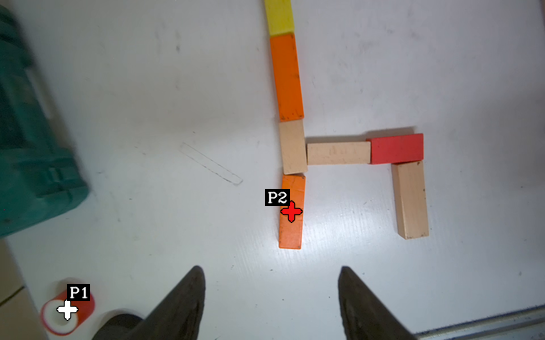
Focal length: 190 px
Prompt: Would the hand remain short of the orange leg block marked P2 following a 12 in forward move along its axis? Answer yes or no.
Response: No.

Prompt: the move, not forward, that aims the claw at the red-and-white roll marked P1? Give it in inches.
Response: Left by 10.4 in; down by 6.9 in.

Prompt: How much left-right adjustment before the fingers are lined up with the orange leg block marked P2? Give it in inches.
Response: Right by 1.0 in.

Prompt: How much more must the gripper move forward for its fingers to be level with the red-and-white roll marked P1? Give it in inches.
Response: 3.2 in.

